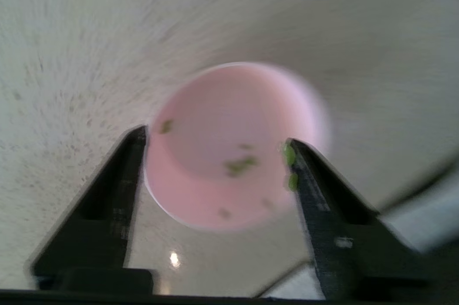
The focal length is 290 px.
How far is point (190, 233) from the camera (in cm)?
27.2
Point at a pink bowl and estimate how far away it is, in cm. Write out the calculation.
Position in the image: (247, 105)
Endpoints: (185, 224), (282, 67)
Size in the image = √((282 − 185)² + (224 − 67)²) = 185 px
Physical size ≈ 13.9 cm
Distance = focal length × physical size ÷ size in the image = 290 × 13.9 ÷ 185 = 21.8 cm
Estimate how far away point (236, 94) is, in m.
0.215
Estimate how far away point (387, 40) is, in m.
0.225
